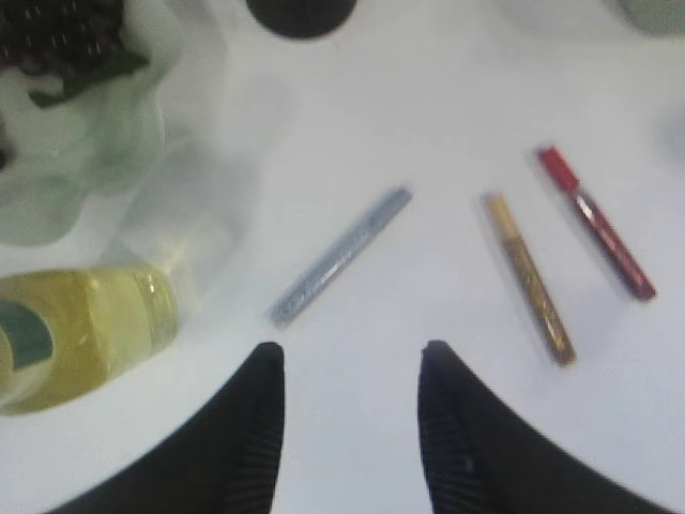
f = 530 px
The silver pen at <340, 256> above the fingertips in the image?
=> yes
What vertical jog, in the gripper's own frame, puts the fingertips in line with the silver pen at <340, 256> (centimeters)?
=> down 6.6
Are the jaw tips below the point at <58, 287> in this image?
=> yes
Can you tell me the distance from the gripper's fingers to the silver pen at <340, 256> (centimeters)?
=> 23.5
